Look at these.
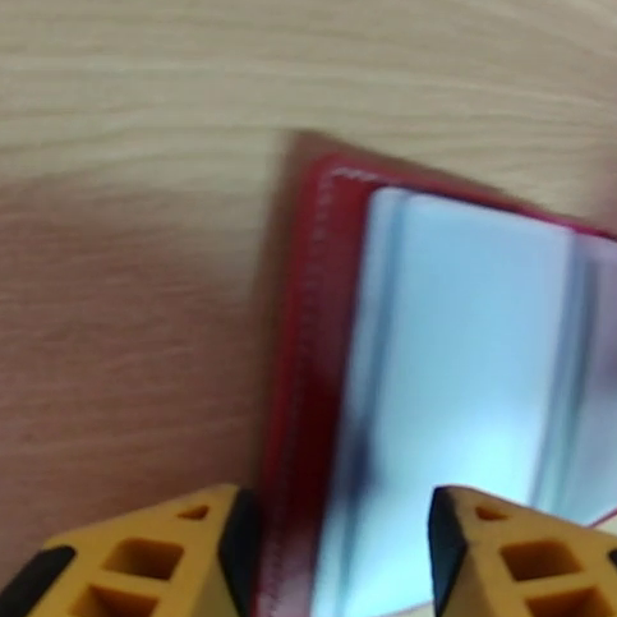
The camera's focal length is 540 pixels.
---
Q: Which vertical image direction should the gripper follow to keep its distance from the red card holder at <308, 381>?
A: down
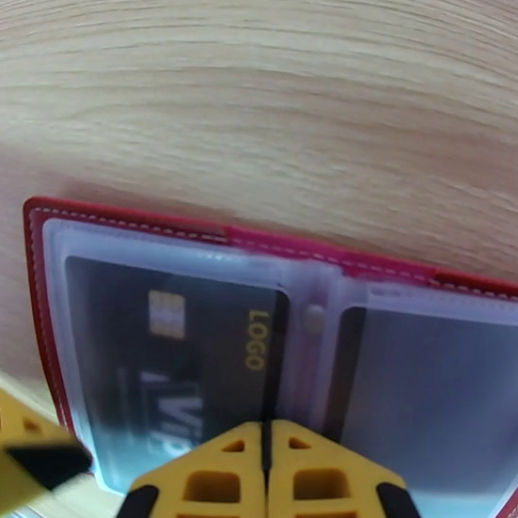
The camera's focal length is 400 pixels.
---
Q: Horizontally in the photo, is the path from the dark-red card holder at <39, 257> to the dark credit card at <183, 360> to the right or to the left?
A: right
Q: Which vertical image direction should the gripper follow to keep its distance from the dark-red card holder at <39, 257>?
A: down
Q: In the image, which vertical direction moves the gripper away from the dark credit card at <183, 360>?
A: down
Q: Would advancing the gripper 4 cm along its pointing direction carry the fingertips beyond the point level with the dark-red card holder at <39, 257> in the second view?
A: yep
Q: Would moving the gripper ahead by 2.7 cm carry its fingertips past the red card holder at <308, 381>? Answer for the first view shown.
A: yep
